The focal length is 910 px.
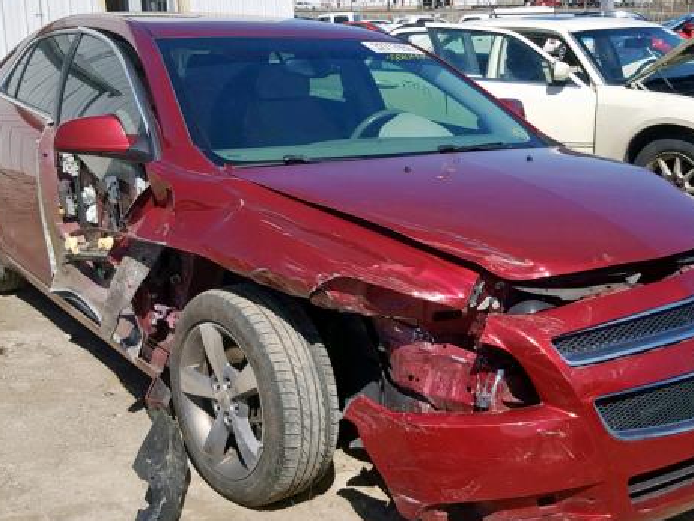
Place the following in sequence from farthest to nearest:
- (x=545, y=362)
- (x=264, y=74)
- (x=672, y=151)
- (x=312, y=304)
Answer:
(x=672, y=151)
(x=264, y=74)
(x=312, y=304)
(x=545, y=362)

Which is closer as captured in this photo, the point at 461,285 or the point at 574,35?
the point at 461,285

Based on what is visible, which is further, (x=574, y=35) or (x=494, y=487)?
(x=574, y=35)

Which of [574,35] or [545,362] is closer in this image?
[545,362]

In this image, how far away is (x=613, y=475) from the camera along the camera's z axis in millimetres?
2424

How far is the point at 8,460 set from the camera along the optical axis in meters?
3.62

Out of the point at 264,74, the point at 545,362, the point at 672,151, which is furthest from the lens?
the point at 672,151

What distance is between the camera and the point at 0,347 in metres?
4.85

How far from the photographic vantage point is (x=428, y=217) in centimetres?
275

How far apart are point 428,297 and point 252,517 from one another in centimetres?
119

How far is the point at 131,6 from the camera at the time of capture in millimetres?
13279

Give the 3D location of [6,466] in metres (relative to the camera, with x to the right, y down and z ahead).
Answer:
(-1.31, 0.79, 3.57)

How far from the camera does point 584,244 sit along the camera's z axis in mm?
2630

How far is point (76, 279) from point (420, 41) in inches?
216

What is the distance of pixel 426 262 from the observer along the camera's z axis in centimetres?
254

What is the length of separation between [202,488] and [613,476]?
156 centimetres

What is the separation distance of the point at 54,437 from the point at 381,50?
7.33 ft

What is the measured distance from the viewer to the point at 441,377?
255 centimetres

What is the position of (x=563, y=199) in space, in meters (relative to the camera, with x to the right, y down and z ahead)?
(0.71, -0.20, 2.97)

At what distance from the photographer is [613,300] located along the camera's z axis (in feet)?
8.26

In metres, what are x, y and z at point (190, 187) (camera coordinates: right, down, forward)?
(-0.54, -0.25, 3.20)

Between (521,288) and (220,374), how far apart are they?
3.79 feet

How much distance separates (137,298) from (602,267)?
194 centimetres
